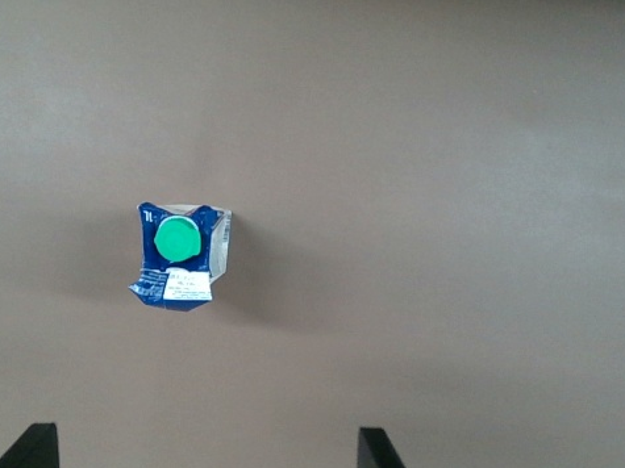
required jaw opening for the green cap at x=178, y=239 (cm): 3.5
